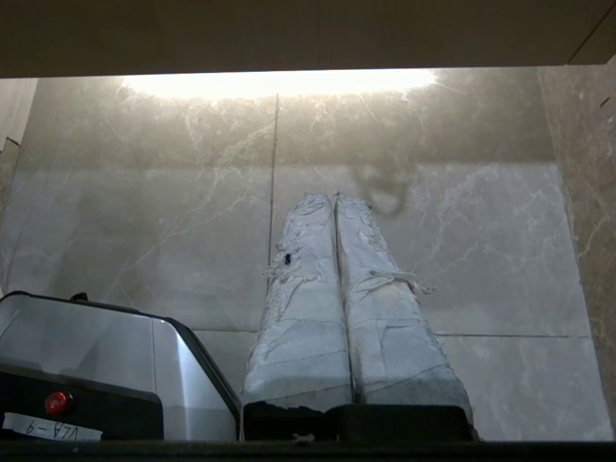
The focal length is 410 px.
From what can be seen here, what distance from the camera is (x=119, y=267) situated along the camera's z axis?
0.80 metres

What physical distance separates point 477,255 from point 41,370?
712 millimetres

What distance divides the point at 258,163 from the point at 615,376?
2.384 ft

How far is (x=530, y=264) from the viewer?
0.77 metres

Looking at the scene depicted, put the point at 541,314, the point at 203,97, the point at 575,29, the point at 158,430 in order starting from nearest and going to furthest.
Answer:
the point at 158,430, the point at 575,29, the point at 541,314, the point at 203,97

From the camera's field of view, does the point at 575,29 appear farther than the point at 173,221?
No

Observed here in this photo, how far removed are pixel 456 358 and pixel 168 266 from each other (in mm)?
552

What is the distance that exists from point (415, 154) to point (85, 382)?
2.285 feet

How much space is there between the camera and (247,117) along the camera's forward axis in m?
0.90

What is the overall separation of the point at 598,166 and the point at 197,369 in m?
0.72

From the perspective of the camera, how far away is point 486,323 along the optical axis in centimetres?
73.5

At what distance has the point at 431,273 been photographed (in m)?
0.77

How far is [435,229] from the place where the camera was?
0.80 metres

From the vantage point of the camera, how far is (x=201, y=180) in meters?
0.85

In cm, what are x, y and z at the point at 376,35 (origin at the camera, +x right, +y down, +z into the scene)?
(10.0, -28.7, 61.1)

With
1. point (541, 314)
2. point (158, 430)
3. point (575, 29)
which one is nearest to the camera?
point (158, 430)

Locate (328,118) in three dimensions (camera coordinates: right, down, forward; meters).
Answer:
(0.041, -0.241, 0.890)

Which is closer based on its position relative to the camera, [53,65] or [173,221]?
[53,65]

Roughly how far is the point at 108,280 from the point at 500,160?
81.0 cm

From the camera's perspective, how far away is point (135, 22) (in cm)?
58.7

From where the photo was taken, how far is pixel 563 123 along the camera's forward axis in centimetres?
81.8

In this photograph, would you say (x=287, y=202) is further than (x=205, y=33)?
Yes

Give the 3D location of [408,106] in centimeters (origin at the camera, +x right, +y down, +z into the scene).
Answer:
(21.3, -26.7, 89.3)
